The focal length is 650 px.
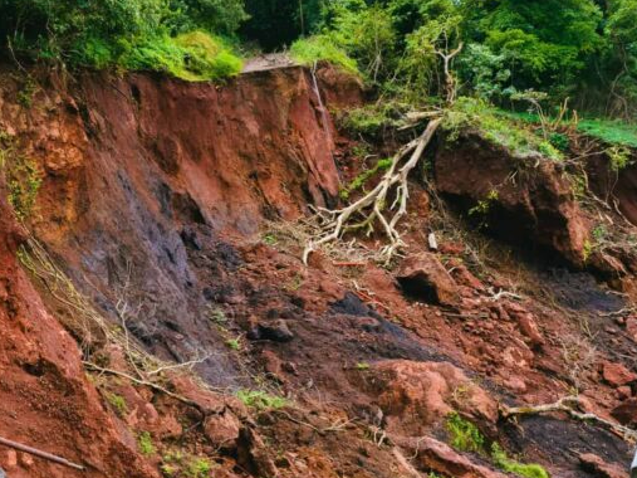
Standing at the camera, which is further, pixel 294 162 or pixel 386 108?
pixel 386 108

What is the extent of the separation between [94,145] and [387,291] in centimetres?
556

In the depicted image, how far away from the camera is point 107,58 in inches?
377

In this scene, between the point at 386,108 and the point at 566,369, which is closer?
the point at 566,369

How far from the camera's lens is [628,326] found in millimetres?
12918

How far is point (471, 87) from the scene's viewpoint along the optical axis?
56.4ft

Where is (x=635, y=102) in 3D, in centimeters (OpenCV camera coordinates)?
(826, -361, 1911)

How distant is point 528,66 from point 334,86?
5.10 meters

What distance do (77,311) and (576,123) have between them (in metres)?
13.1

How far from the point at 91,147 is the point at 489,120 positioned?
964 cm

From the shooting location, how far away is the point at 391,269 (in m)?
12.5

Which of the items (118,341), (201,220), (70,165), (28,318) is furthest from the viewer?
(201,220)

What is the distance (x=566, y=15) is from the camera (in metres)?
18.6

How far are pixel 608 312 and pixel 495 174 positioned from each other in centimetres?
349

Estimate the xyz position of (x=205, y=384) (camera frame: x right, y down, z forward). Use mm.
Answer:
(-1244, 1581, 6983)

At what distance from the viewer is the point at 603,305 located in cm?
1346

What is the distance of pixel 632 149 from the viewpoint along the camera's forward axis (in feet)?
53.7

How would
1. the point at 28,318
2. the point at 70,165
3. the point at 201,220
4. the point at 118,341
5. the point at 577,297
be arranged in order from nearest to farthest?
1. the point at 28,318
2. the point at 118,341
3. the point at 70,165
4. the point at 201,220
5. the point at 577,297

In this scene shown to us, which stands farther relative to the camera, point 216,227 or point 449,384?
point 216,227

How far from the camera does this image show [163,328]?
7722 mm

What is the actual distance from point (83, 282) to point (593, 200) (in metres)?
12.6

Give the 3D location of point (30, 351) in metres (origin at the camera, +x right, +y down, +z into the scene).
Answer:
(-2.43, 0.95, 5.21)

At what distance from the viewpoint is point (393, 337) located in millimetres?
9684
